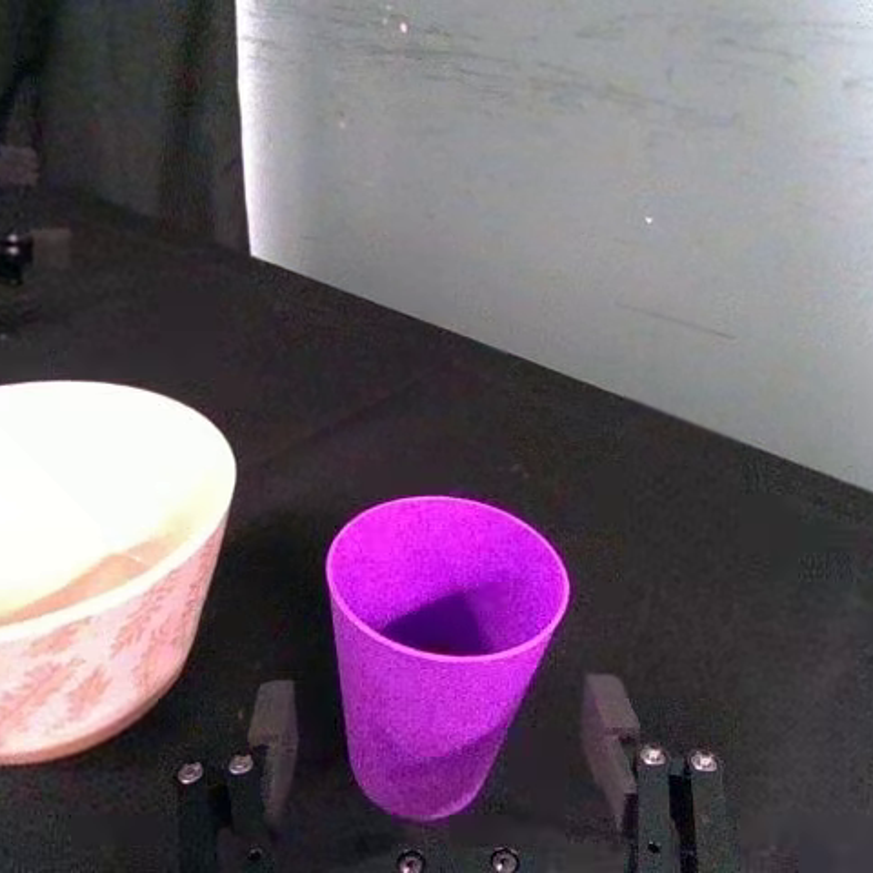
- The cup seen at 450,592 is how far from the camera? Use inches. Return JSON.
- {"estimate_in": 9.0}
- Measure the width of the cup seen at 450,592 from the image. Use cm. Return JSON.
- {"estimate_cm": 5.5}
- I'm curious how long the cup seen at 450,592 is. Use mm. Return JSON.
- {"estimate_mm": 96}
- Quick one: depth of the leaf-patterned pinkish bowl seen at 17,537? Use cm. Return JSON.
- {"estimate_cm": 27.8}
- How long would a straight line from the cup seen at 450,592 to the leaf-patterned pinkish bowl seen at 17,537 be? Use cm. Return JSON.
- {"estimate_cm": 17.2}
